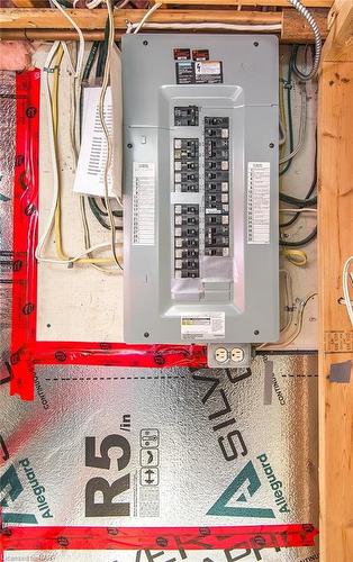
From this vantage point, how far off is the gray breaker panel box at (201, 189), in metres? 2.006 m.
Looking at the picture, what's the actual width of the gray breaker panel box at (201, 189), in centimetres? 36.5 cm.
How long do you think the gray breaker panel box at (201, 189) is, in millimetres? 740 mm.
